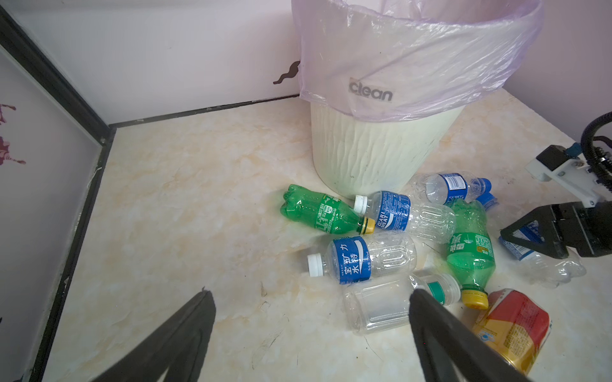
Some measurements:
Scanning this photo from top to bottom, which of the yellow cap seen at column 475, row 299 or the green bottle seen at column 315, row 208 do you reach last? the yellow cap
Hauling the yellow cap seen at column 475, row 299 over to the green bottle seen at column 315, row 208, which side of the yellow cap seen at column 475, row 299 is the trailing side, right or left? right
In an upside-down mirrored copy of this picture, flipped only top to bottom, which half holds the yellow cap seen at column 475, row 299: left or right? right
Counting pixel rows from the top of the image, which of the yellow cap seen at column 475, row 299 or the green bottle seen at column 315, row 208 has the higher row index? the yellow cap
